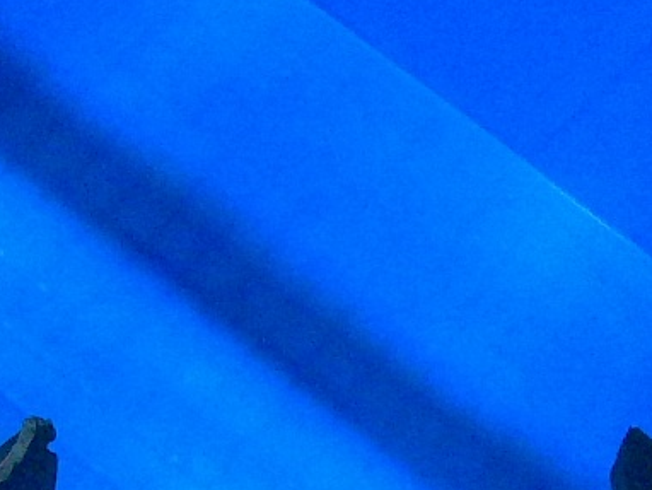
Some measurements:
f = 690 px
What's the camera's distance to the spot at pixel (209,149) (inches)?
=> 12.2 in
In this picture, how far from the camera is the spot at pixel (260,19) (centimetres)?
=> 33.6 cm
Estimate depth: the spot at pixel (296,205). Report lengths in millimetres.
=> 310 mm
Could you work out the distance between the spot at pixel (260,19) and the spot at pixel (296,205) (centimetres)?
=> 9.5 cm
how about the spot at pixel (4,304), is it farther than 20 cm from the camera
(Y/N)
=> Y
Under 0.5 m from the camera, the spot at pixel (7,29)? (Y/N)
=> Y
